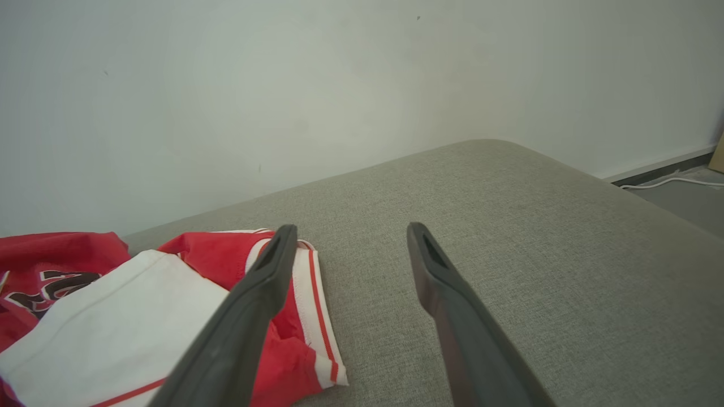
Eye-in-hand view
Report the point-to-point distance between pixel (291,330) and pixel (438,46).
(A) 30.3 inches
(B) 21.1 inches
B
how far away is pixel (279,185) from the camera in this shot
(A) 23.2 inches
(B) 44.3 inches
A
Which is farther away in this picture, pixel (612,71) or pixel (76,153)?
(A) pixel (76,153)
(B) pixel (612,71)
B
